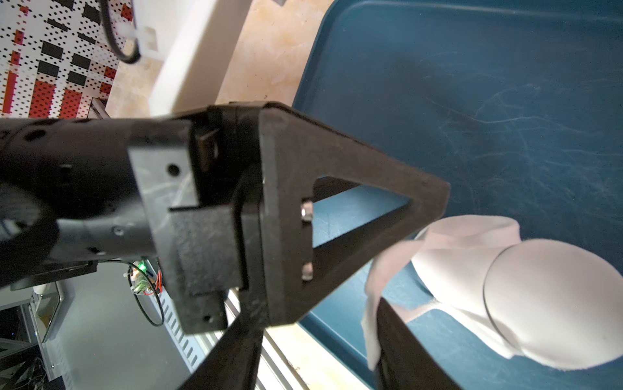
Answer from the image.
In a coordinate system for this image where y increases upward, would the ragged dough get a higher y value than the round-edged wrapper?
yes
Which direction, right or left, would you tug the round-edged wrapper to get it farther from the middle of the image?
right
